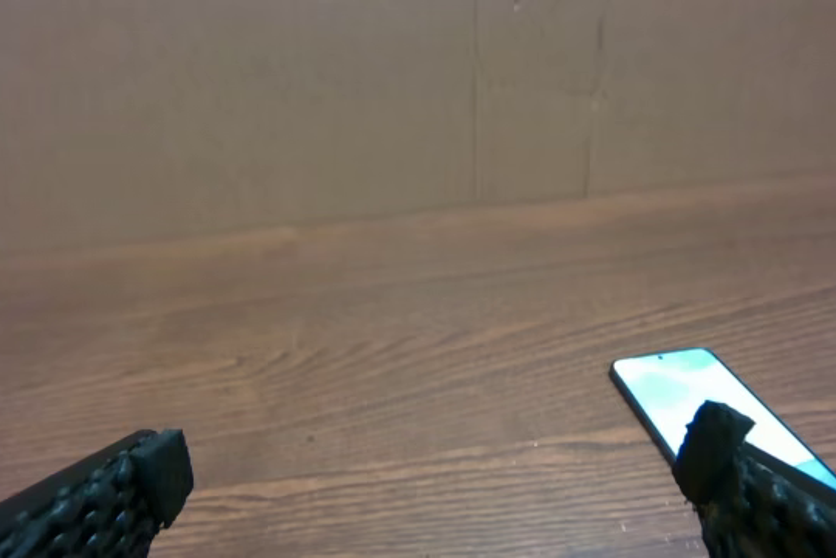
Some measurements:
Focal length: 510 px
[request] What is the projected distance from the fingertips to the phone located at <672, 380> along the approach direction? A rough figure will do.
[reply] 20 centimeters
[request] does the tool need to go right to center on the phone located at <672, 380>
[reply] Yes
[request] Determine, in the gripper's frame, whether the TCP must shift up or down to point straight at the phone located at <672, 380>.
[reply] Down
